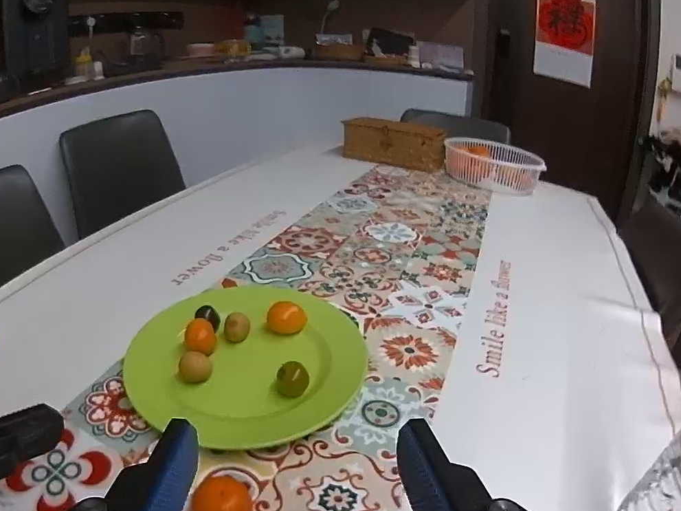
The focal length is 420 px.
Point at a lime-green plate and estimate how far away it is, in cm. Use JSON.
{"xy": [223, 417], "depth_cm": 32.6}
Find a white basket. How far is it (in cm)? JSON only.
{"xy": [495, 164], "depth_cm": 81.6}
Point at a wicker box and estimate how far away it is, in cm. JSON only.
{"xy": [393, 136], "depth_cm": 96.4}
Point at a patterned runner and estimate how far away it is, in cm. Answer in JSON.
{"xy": [402, 278], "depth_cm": 52.3}
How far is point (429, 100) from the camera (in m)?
1.696
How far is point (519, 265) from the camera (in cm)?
56.4
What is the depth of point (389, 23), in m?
1.774
